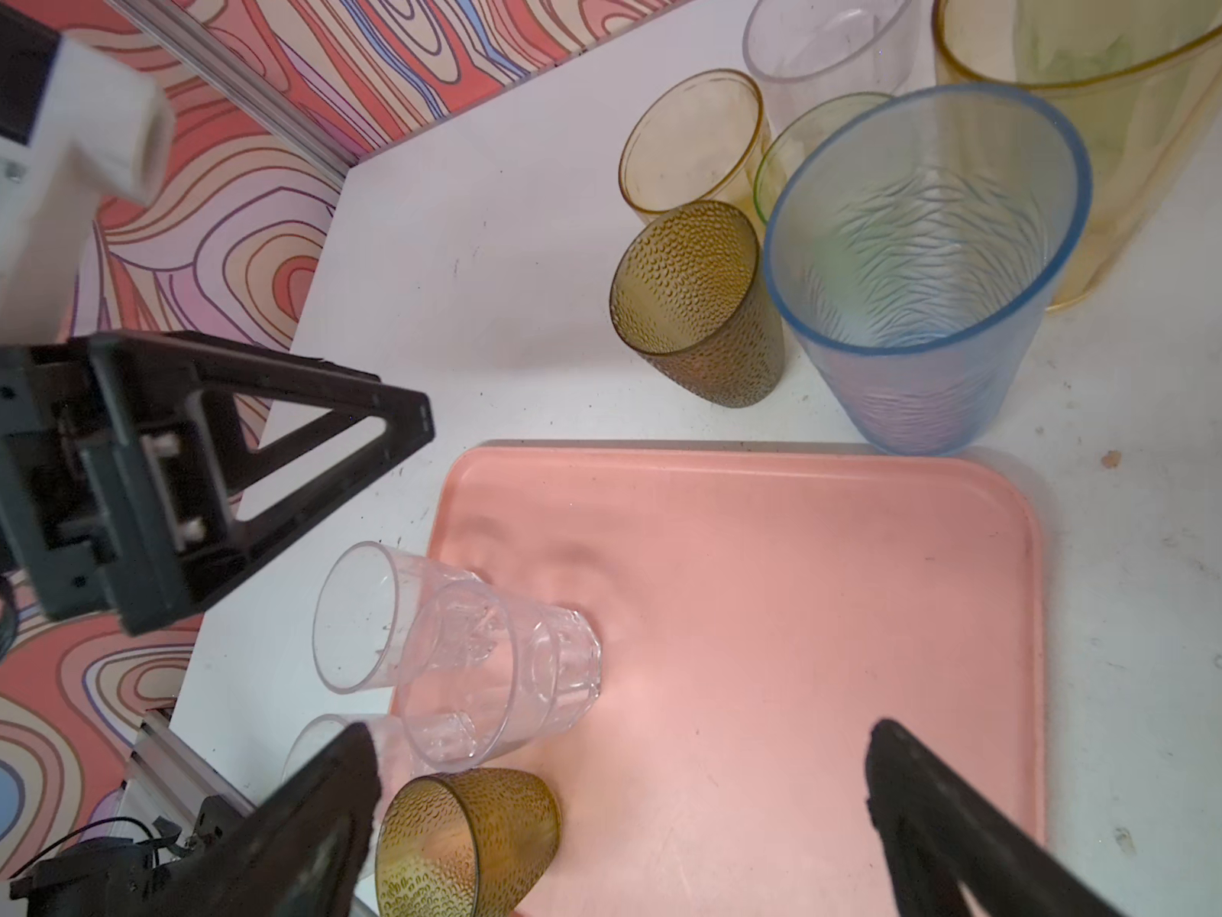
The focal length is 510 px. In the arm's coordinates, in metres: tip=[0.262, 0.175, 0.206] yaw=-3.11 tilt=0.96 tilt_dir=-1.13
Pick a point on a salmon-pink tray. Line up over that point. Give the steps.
Salmon-pink tray: at (803, 597)
Going straight down, the gripper lands at: (817, 710)
Gap right in the image ≈ -0.001 m
Gap up in the image ≈ 0.051 m
Image right, in the arm's axes = (cos(yaw), sin(yaw)) = (cos(-3.11), sin(-3.11)) = (-1.000, -0.032)
Image up, in the arm's axes = (-sin(yaw), cos(yaw)) = (0.032, -1.000)
Move = gap right × image right + gap up × image up = -0.001 × (-1.000, -0.032) + 0.051 × (0.032, -1.000) = (0.003, -0.051) m
Target = tip + move = (0.262, 0.175) + (0.003, -0.051) = (0.265, 0.124) m
Length of the move = √(0.003² + (-0.051)²) = 0.051 m
Lined up before the move (within 0.02 m)? 0.051 ≥ 0.02, so no
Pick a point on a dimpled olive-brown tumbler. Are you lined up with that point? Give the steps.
Dimpled olive-brown tumbler: at (471, 829)
Going straight down, the gripper lands at: (817, 710)
Gap right in the image ≈ -0.152 m
Gap up in the image ≈ -0.050 m
Image right, in the arm's axes = (cos(yaw), sin(yaw)) = (cos(-3.11), sin(-3.11)) = (-1.000, -0.032)
Image up, in the arm's axes = (-sin(yaw), cos(yaw)) = (0.032, -1.000)
Move = gap right × image right + gap up × image up = -0.152 × (-1.000, -0.032) + (-0.050) × (0.032, -1.000) = (0.150, 0.055) m
Target = tip + move = (0.262, 0.175) + (0.150, 0.055) = (0.412, 0.230) m
Length of the move = √(0.150² + 0.055²) = 0.160 m
Lined up (within 0.02 m)? 0.160 ≥ 0.02, so no
